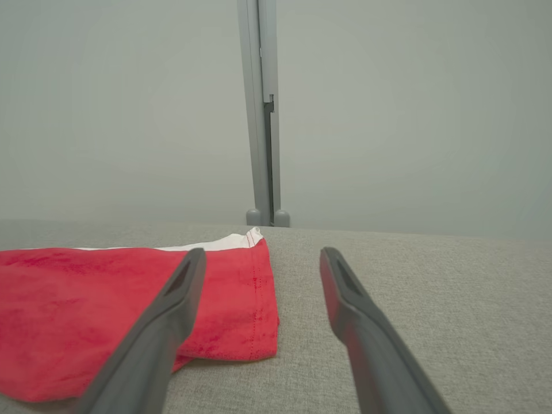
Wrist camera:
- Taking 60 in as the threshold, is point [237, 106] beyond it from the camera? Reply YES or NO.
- NO
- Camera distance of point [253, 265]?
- 25.9 cm
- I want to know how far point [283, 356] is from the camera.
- 19.3 cm
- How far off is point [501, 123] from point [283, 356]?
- 61.8 cm
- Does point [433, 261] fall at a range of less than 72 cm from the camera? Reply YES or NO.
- YES
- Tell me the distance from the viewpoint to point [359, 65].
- 56.2 cm
